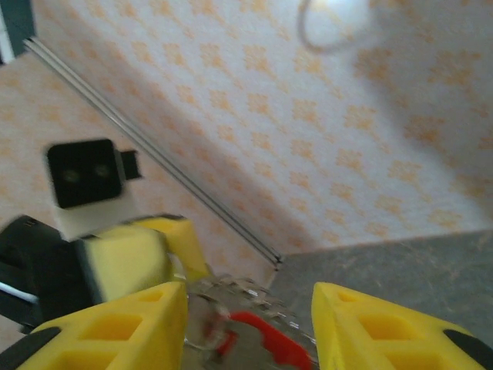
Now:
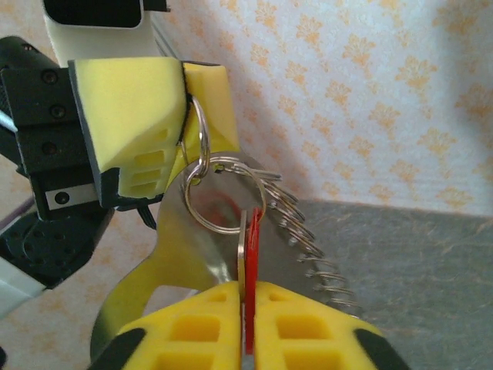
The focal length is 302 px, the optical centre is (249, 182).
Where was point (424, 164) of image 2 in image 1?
[402, 194]
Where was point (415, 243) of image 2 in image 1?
[422, 275]
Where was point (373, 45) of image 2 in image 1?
[315, 104]
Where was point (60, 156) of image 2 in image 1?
moved
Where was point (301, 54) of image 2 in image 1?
[259, 124]
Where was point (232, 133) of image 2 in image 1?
moved
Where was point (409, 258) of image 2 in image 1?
[420, 293]
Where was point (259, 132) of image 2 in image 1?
[248, 198]
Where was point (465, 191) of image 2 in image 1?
[452, 210]
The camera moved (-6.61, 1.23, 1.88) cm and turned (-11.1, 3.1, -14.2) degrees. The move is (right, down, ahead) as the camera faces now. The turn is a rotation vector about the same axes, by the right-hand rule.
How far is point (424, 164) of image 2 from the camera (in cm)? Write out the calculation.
Same point in image 1: (402, 194)
Lens distortion: small
Corrected for the turn = (402, 194) rotated by (11.1, -3.1, 14.2) degrees = (382, 171)
Parallax in x = 382 - 424 = -42 px
Pixels from centre = 382 - 249 = 133 px
Depth = (focal length · move right - pixels from centre · move ahead) / parallax = (302 · (-6.61) - 133 · 1.88) / (-42) = (-1996.22 - 250.04) / (-42) = -2246.26 / (-42) = 53.5 cm
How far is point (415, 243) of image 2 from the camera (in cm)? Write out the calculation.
Same point in image 1: (422, 275)
Lens distortion: small
Corrected for the turn = (422, 275) rotated by (11.1, -3.1, 14.2) degrees = (374, 247)
Parallax in x = 374 - 415 = -41 px
Pixels from centre = 374 - 249 = 125 px
Depth = (focal length · move right - pixels from centre · move ahead) / parallax = (302 · (-6.61) - 125 · 1.88) / (-41) = (-1996.22 - 235) / (-41) = -2231.22 / (-41) = 54.4 cm
